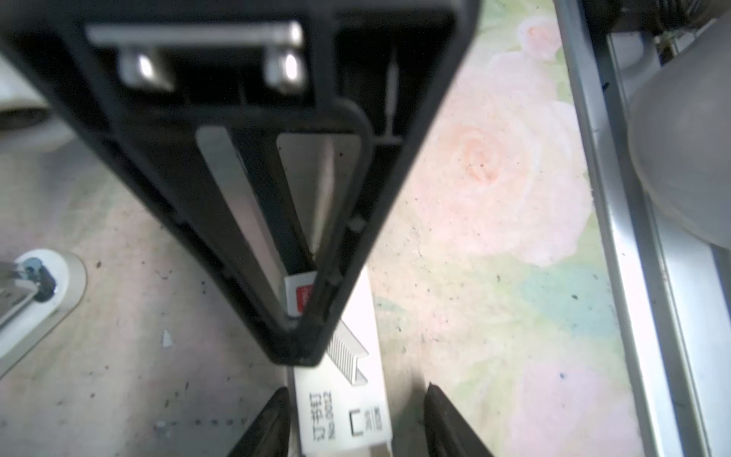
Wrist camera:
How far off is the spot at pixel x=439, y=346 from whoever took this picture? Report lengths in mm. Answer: 102 mm.
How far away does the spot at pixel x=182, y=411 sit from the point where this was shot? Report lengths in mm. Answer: 98 mm.
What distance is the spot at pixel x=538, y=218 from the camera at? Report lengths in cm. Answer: 11.2 cm.
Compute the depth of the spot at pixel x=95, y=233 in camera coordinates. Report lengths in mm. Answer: 111 mm.
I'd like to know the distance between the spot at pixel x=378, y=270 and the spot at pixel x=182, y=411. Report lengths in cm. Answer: 9.1 cm.
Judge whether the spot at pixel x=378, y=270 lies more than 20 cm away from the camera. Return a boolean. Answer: False
